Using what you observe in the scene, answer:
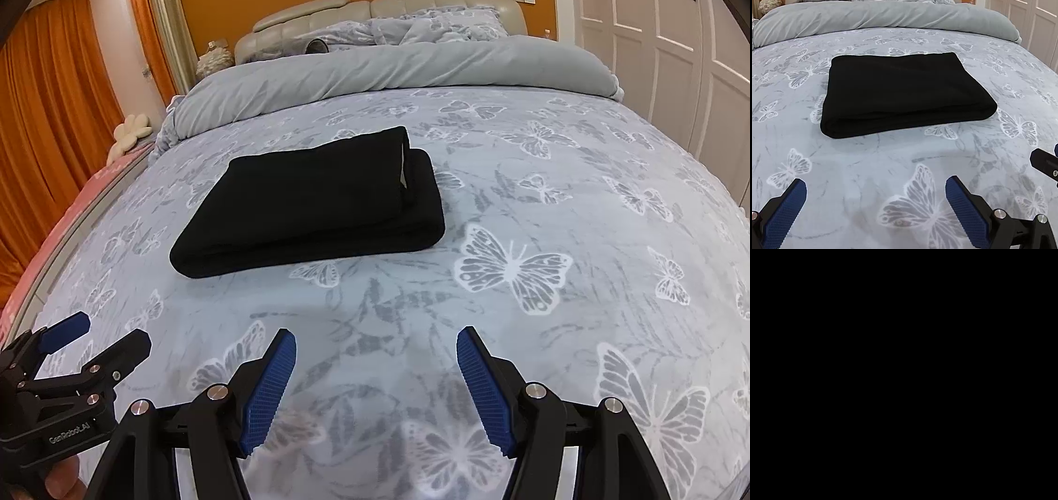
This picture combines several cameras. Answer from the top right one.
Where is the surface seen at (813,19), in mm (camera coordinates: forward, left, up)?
(706, 458, 571)

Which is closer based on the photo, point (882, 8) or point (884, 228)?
point (884, 228)

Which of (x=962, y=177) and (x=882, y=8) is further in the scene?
(x=882, y=8)

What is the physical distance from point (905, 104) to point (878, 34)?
1.836ft

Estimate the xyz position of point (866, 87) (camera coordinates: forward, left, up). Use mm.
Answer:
(277, 62, 62)

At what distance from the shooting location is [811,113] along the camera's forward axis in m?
0.30

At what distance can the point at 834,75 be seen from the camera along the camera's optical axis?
30.6cm

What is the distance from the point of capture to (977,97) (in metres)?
0.28

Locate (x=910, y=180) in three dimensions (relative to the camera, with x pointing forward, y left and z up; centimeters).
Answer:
(21.7, -0.8, -7.2)

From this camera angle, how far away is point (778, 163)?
21.0cm

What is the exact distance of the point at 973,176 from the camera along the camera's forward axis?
22.6cm

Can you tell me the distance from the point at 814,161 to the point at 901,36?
62.2cm

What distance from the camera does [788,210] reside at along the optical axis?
2.83 inches

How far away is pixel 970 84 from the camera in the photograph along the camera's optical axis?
29.9 cm

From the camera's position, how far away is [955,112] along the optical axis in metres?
0.28

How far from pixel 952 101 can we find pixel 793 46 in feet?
2.45

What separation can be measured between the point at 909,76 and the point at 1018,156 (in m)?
0.24

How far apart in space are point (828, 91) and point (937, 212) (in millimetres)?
251

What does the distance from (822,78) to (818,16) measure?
1.983 feet

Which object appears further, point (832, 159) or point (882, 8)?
point (882, 8)

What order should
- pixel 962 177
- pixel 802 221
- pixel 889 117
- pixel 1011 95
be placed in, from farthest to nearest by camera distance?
pixel 1011 95 → pixel 889 117 → pixel 962 177 → pixel 802 221

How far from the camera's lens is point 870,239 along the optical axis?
0.522 ft

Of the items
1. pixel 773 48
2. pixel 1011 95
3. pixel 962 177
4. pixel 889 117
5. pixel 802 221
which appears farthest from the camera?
pixel 773 48
